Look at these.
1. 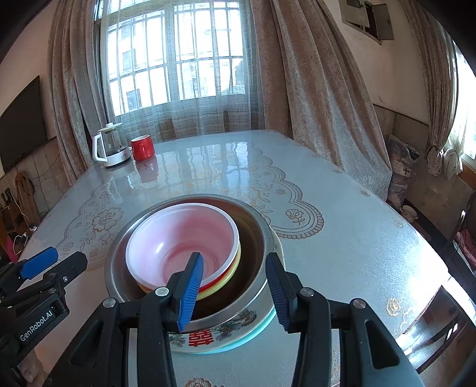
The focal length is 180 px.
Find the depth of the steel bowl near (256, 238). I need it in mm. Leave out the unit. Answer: 185
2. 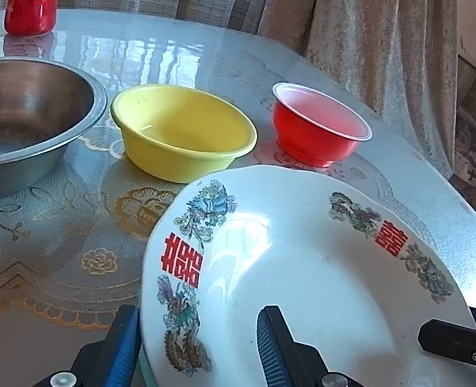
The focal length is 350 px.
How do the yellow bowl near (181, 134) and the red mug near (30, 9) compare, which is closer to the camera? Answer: yellow bowl
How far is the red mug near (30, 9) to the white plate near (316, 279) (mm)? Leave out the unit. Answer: 545
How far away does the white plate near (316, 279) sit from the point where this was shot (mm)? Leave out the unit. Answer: 202
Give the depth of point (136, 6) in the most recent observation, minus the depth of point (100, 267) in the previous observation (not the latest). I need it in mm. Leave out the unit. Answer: 667
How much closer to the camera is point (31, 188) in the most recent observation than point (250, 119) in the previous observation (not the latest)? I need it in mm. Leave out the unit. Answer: 880
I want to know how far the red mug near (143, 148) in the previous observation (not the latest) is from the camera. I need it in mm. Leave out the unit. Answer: 595
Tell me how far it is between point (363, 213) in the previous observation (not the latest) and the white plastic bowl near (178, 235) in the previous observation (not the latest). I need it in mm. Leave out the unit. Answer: 344
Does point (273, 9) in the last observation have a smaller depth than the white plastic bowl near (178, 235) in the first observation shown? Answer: no
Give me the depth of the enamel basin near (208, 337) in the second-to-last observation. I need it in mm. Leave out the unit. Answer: 121
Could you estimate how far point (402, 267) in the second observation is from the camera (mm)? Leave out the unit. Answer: 211
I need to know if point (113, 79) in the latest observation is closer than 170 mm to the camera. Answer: no
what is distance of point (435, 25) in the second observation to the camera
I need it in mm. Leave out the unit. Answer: 1081
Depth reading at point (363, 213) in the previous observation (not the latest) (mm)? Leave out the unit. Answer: 307
